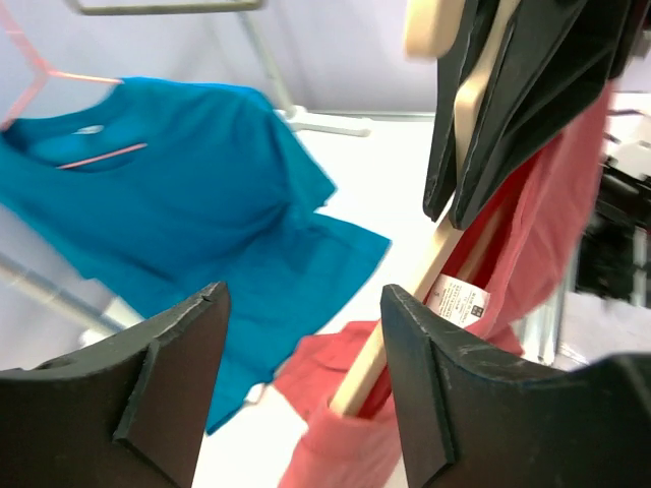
Of the point at (183, 421) and the point at (148, 367), the more remote from the camera is the point at (183, 421).
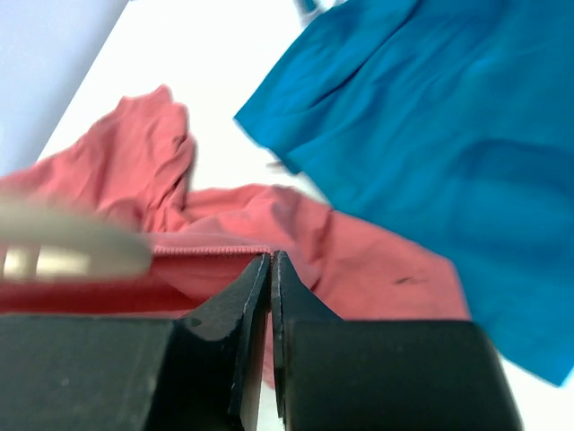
Of the point at (462, 265) and the point at (335, 129), the more remote from the camera is the point at (335, 129).
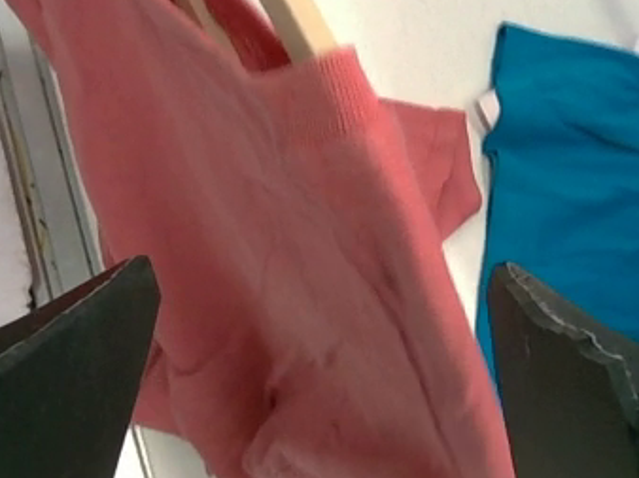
Of the point at (630, 0) and the point at (517, 276), the more remote from the camera is the point at (630, 0).
